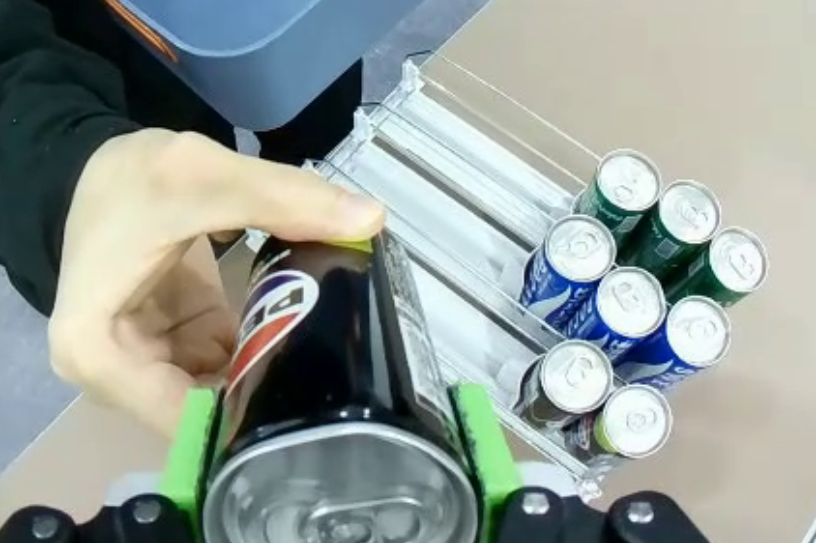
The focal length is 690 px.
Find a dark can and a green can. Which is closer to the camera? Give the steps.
Dark can: pixel (341, 499), depth ≈ 11.0 cm
Green can: pixel (731, 267), depth ≈ 45.7 cm
Compare the depths: 11.0 < 45.7
Answer: dark can
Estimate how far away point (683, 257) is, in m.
0.488
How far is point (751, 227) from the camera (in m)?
0.615
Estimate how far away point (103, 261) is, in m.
0.207
